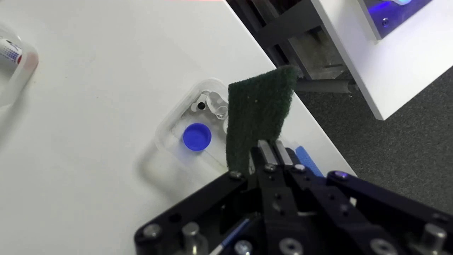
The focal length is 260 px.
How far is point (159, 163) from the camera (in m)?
0.364
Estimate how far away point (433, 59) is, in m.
0.606
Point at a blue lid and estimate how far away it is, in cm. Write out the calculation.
Location: (197, 135)
Edges: (184, 143), (209, 130)
Apparent span = √((209 − 184)² + (143 − 130)²) = 28 px
Physical span ≈ 3.8 cm
Depth = focal length × physical span ÷ apparent span = 260 × 3.8 ÷ 28 = 35.3 cm
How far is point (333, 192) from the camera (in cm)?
10.4
